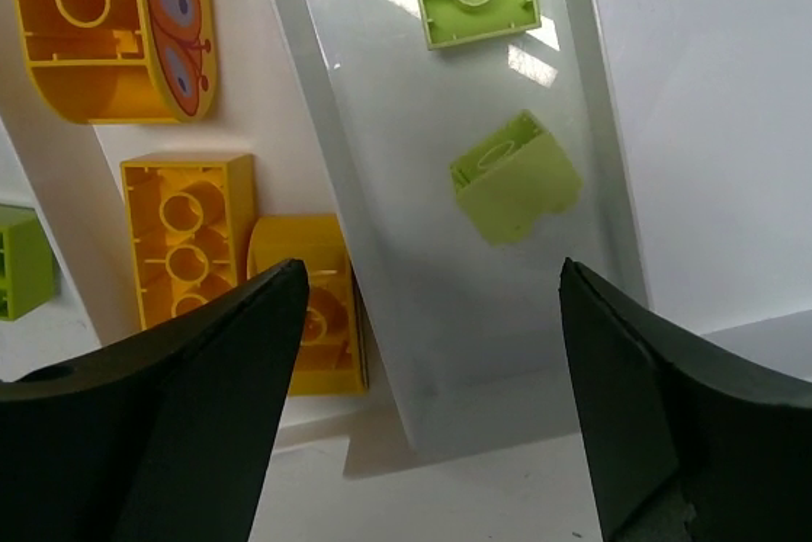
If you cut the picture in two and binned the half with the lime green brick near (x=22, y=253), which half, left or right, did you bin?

left

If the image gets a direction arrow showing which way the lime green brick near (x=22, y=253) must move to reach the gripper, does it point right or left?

right

